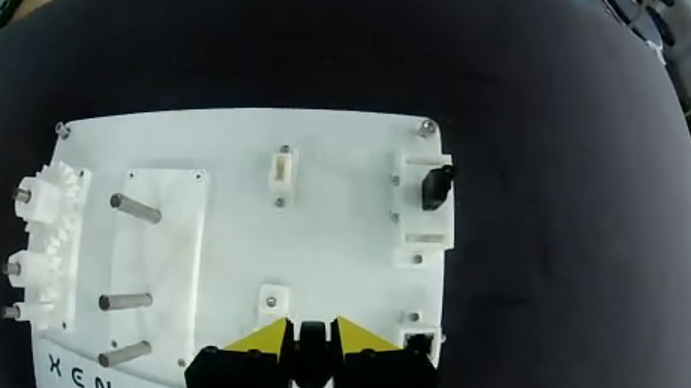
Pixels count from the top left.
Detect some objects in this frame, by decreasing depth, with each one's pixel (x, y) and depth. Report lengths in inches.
white plastic block: [284, 162]; 6.7 in
white plastic block: [421, 237]; 6.1 in
metal peg: [125, 204]; 5.3 in
metal peg: [108, 303]; 4.7 in
metal peg: [111, 358]; 4.5 in

